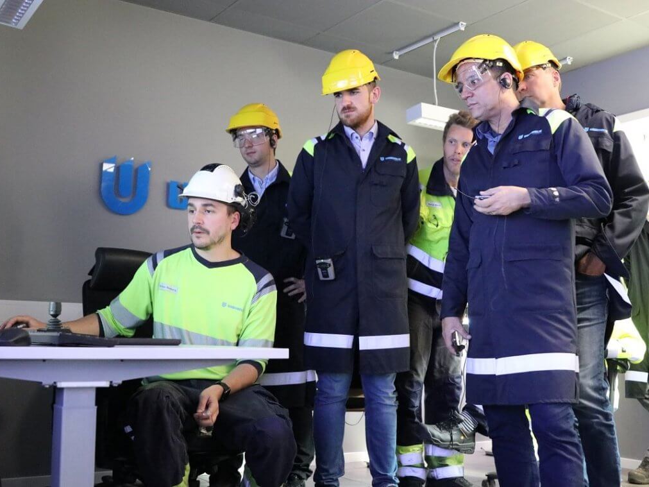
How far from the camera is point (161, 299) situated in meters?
2.41

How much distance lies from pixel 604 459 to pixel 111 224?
2.76 metres

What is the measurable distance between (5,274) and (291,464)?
86.5 inches

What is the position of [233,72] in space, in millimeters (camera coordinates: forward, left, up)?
(4503, 568, 1060)

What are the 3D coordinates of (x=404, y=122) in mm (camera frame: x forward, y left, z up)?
(5297, -583, 881)

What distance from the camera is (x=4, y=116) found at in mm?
3696

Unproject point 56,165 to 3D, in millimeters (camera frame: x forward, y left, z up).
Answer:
(3821, 1415, 409)

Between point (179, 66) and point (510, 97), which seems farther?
point (179, 66)

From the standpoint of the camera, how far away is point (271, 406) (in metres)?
2.23

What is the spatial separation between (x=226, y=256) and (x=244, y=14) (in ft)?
7.53

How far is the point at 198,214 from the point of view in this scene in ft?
8.23

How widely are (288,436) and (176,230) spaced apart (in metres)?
2.35

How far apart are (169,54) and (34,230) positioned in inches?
51.4

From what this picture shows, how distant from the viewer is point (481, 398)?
2163 millimetres

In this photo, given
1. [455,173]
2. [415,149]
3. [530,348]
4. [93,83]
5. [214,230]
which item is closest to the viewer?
[530,348]

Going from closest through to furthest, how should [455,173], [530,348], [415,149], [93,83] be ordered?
[530,348]
[455,173]
[93,83]
[415,149]

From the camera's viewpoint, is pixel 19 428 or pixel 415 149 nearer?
pixel 19 428

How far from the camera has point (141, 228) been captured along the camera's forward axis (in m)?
4.11

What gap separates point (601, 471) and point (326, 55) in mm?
3372

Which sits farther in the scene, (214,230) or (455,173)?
(455,173)

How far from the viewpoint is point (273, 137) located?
11.8 ft

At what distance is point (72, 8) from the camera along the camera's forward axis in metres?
3.94

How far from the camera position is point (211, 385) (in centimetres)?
213
